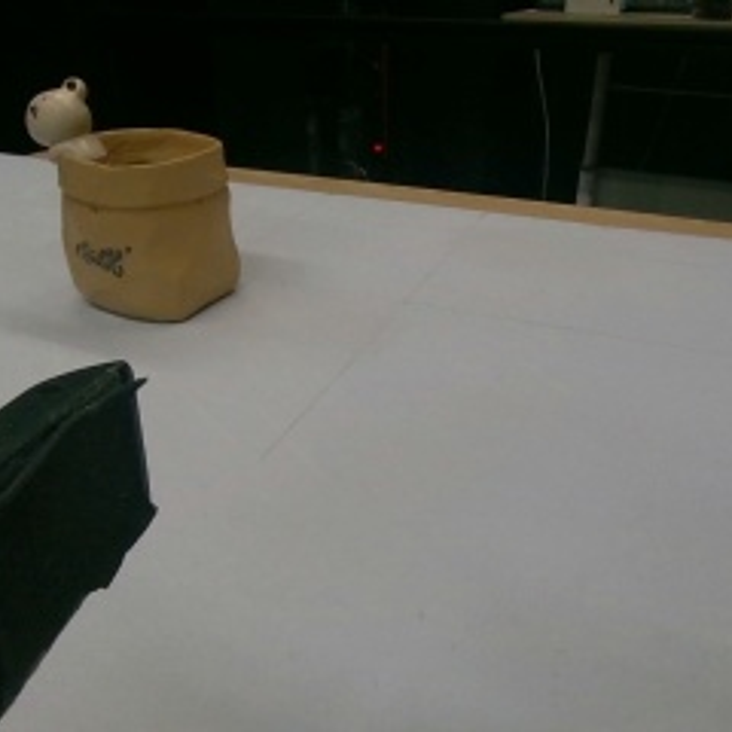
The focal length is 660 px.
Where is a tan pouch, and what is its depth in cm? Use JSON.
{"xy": [147, 224], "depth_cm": 29.6}
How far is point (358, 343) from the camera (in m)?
0.308
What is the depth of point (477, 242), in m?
0.417
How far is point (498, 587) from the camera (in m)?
0.190
